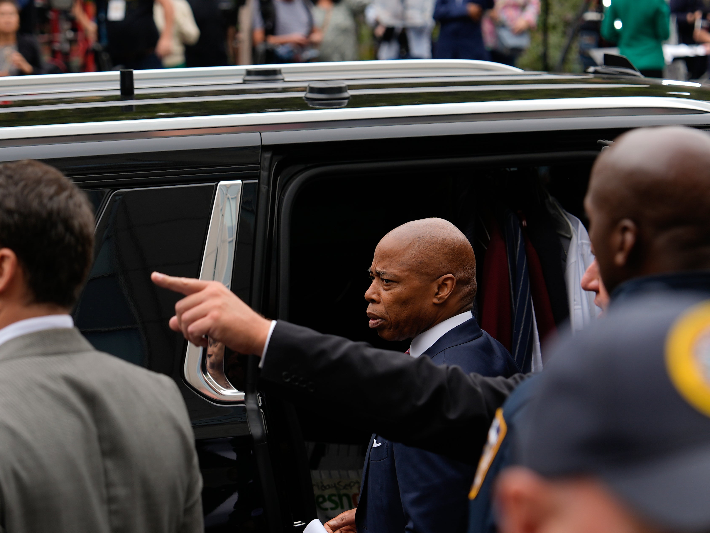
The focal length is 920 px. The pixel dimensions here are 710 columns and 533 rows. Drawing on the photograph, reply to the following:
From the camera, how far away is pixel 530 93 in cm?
272

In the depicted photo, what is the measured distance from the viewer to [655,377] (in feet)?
2.34

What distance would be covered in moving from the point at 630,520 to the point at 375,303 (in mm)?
1785

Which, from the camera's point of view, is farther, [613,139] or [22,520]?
[613,139]

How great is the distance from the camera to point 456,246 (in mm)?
2465

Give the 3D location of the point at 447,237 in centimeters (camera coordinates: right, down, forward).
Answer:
(25, -8, 247)

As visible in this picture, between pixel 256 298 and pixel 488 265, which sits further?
pixel 488 265

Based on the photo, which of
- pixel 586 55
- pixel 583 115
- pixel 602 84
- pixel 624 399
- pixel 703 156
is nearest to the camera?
pixel 624 399

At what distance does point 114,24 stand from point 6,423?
23.3 ft

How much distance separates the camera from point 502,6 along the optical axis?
10.2 meters

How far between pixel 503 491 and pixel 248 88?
8.05 ft

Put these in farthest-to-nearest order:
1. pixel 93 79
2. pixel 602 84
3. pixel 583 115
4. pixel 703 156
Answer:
pixel 93 79 > pixel 602 84 > pixel 583 115 > pixel 703 156

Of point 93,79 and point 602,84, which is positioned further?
point 93,79

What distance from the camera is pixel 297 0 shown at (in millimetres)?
9212

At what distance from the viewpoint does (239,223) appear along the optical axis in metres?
2.17

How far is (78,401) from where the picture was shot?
141cm

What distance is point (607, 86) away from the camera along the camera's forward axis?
291 cm

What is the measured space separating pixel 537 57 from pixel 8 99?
13694 millimetres

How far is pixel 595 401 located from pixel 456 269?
1.73 metres

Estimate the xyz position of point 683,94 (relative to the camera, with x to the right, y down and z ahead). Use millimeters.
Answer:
(994, -519, 2751)

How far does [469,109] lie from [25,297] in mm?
1370

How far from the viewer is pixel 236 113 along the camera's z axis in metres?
2.37

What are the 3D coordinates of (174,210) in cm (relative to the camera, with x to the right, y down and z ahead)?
(-41, -13, 212)
